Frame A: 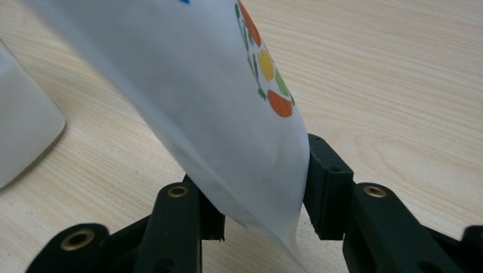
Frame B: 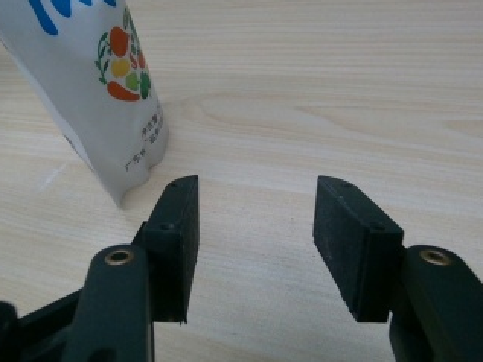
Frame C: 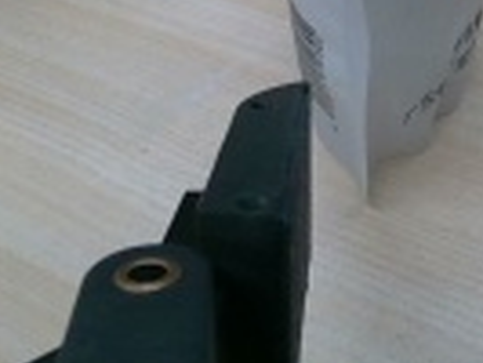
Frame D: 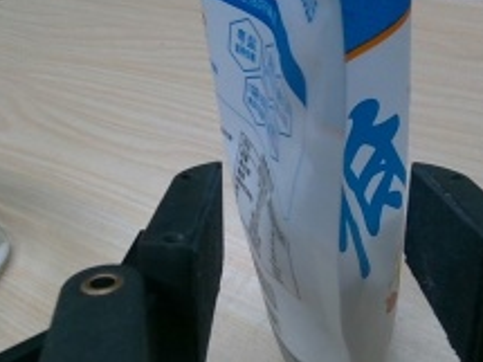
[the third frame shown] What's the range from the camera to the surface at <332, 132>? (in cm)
19.9
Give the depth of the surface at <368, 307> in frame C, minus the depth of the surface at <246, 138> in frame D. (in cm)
6.6
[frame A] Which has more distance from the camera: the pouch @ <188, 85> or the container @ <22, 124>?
container
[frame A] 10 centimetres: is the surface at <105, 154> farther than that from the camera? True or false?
True
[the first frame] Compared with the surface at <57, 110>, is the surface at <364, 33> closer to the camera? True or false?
False
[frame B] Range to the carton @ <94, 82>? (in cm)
14.2
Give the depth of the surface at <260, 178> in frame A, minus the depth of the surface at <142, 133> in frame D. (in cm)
-25.1
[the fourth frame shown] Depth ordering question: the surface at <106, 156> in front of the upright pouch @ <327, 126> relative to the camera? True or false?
False
